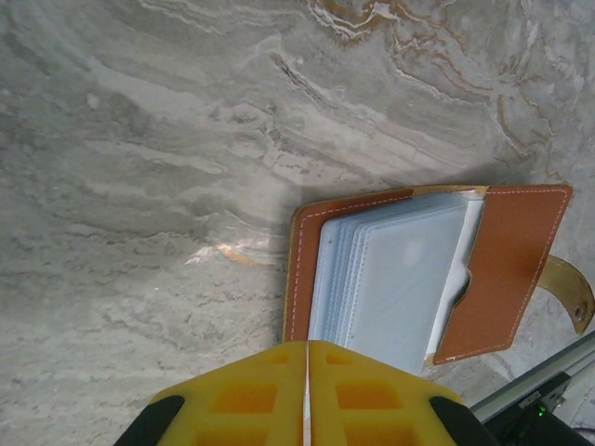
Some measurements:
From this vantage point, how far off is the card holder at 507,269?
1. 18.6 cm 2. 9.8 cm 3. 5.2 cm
1. 18.6 cm
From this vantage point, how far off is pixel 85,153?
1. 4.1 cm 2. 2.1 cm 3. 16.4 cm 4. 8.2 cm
4. 8.2 cm
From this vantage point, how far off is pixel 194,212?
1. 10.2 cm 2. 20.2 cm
1. 10.2 cm
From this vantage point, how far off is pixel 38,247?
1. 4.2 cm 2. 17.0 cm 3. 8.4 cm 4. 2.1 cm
3. 8.4 cm
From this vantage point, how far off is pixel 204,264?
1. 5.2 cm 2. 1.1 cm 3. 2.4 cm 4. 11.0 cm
4. 11.0 cm
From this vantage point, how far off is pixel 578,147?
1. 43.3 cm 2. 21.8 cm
2. 21.8 cm
